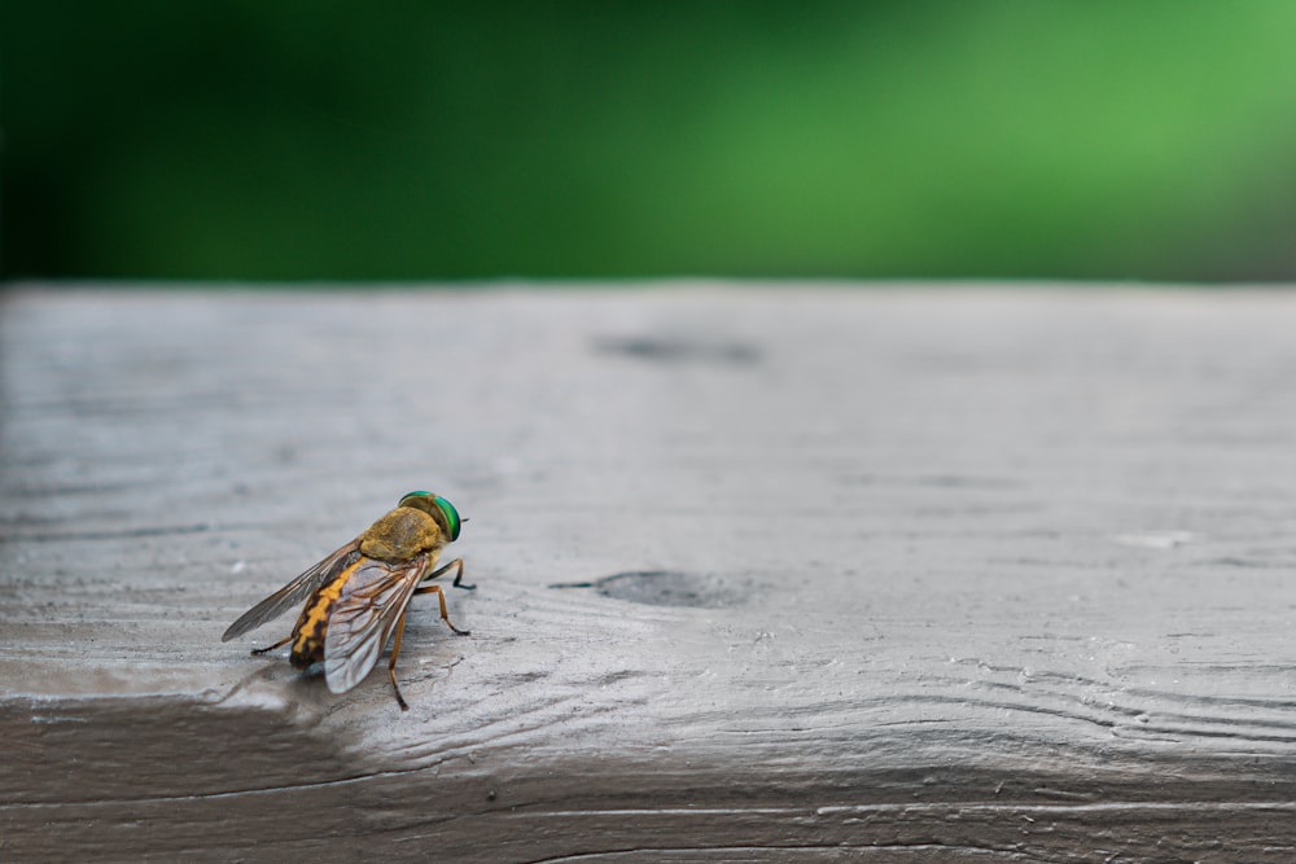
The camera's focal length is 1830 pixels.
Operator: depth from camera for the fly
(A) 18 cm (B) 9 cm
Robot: (B) 9 cm
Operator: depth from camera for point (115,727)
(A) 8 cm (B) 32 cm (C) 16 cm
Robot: (A) 8 cm
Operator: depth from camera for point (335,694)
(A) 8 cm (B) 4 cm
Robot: (A) 8 cm
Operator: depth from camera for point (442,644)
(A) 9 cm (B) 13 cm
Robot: (A) 9 cm
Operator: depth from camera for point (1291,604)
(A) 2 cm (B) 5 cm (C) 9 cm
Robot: (C) 9 cm
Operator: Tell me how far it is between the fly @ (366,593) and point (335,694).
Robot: 1 cm
